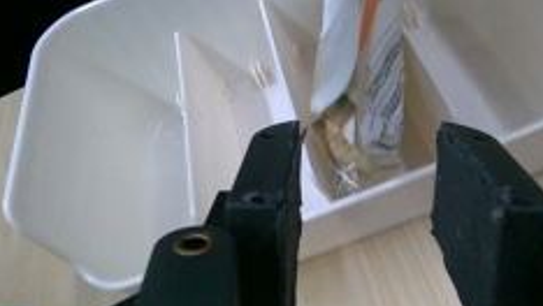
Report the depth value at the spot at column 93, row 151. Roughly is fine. 27 centimetres
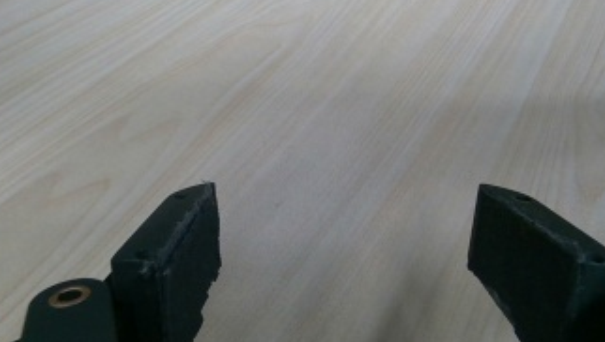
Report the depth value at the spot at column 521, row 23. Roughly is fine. 23 centimetres
